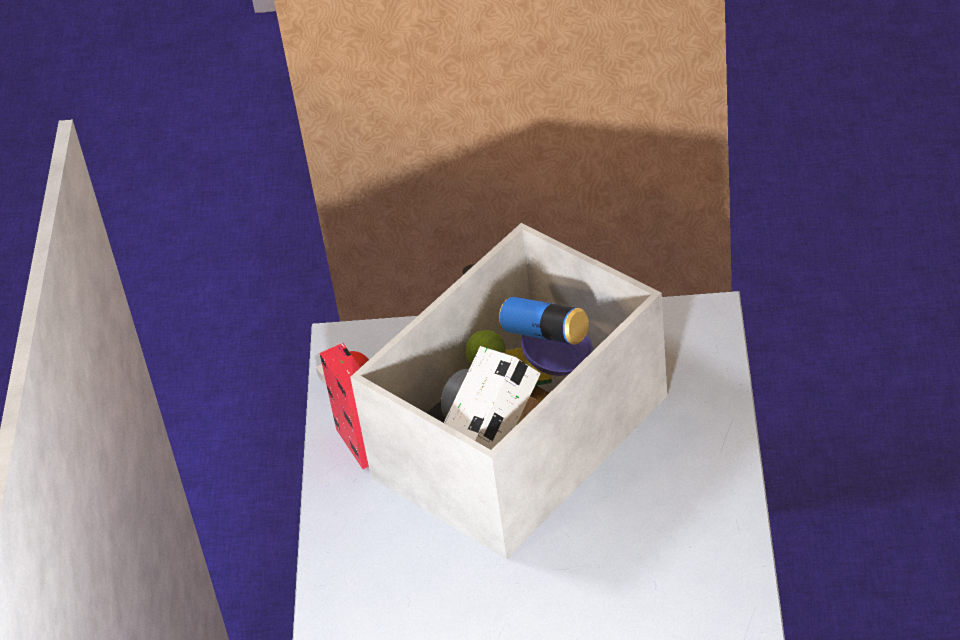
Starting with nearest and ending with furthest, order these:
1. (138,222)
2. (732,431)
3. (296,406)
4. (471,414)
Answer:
(471,414), (732,431), (296,406), (138,222)

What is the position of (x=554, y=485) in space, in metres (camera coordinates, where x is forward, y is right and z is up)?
(3.150, 0.106, -0.236)

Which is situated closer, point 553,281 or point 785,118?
point 553,281

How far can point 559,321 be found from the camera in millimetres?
3174

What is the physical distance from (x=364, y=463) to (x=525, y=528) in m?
0.282

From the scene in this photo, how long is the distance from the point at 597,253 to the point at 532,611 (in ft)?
3.043

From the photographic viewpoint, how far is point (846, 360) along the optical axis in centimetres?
460.0

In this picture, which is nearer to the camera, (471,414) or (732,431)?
(471,414)

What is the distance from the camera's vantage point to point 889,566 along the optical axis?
4219 millimetres

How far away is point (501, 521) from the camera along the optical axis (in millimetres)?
3070

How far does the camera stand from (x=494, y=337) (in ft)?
10.683

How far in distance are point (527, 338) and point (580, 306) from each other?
0.317ft

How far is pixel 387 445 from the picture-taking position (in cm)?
315.9

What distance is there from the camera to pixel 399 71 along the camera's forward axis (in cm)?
352.8

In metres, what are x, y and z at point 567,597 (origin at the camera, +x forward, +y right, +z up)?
(3.072, 0.122, -0.386)

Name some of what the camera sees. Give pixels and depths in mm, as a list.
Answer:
- box [491,397]: 3044 mm

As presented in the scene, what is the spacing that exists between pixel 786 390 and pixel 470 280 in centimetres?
149.4

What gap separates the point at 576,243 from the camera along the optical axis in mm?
3802
